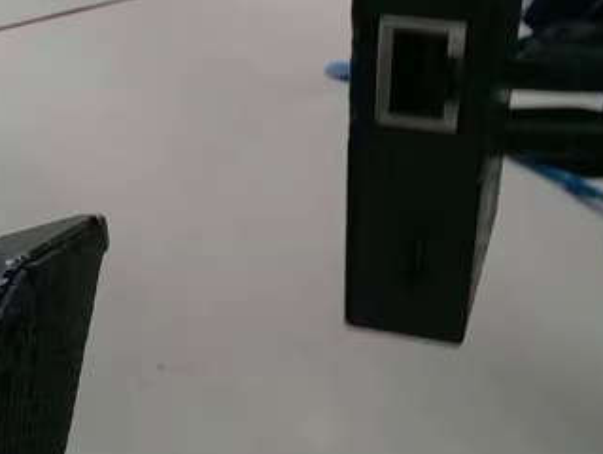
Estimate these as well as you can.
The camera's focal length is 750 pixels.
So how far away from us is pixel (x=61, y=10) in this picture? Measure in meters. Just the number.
0.29

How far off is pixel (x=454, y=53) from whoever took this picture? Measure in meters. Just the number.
0.12

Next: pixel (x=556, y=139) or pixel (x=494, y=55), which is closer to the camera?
pixel (x=494, y=55)

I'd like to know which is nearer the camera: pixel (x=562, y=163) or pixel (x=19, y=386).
pixel (x=19, y=386)

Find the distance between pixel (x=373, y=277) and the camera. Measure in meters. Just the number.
0.15

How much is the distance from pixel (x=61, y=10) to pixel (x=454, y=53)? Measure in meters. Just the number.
0.22

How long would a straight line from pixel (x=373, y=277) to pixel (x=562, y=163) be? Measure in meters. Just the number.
0.05

